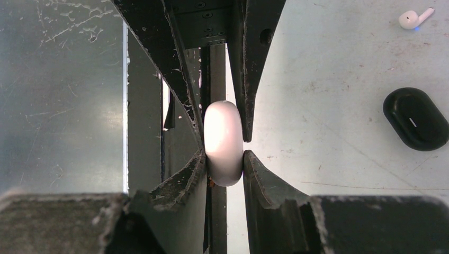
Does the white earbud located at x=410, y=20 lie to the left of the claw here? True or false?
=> false
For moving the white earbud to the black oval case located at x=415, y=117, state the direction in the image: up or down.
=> down
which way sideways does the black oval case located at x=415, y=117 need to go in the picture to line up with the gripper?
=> left
